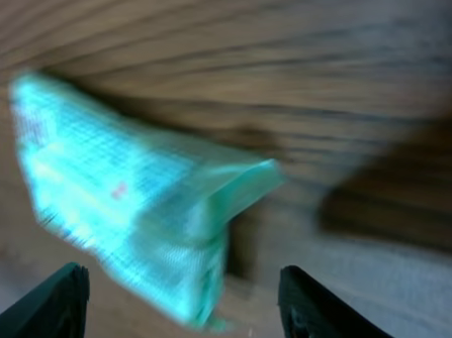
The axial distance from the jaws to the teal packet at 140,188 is 2 centimetres.
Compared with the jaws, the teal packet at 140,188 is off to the left.
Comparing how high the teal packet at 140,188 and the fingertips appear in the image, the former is higher.
